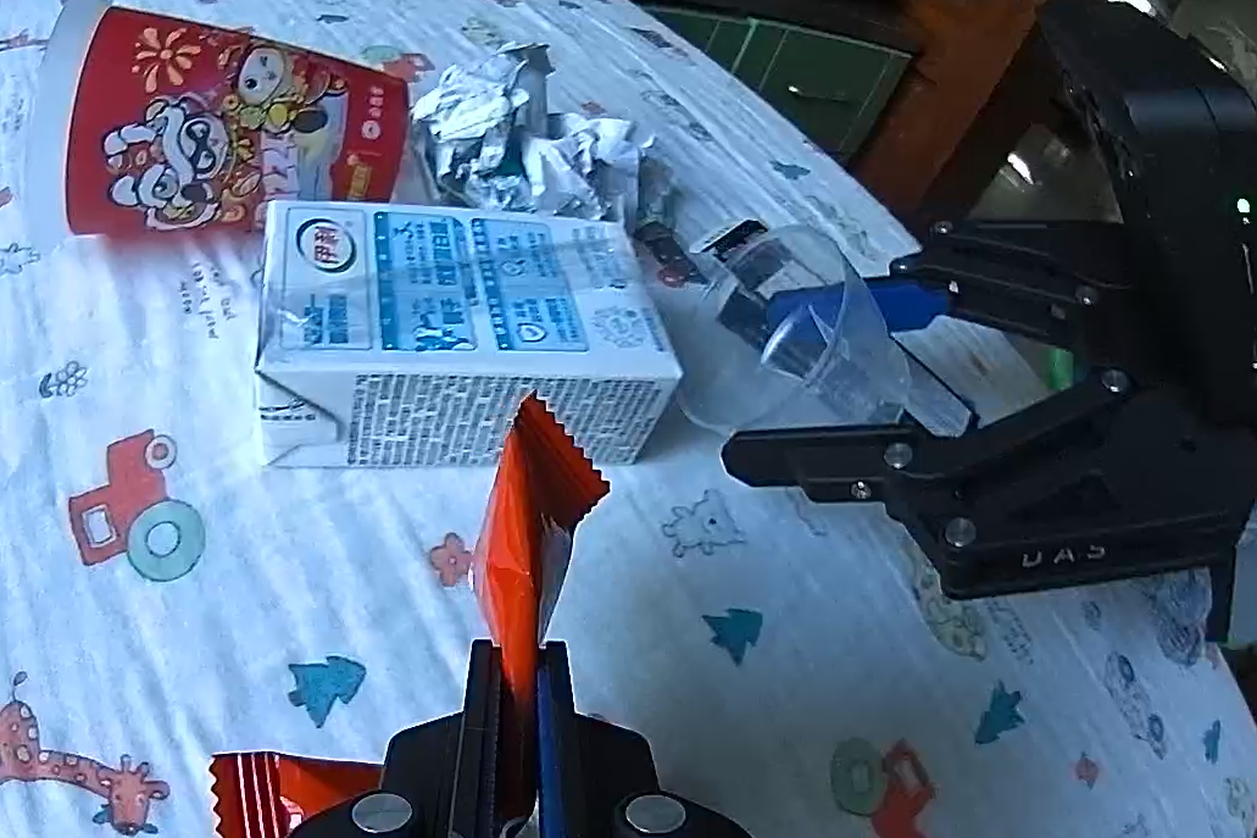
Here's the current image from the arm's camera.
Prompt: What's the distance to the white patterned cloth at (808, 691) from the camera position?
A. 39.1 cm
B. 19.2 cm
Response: B.

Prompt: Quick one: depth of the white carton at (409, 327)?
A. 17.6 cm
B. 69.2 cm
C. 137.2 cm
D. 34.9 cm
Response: A.

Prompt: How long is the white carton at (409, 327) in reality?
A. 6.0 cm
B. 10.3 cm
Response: B.

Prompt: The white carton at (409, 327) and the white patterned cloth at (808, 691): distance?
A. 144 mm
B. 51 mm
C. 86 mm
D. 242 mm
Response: A.

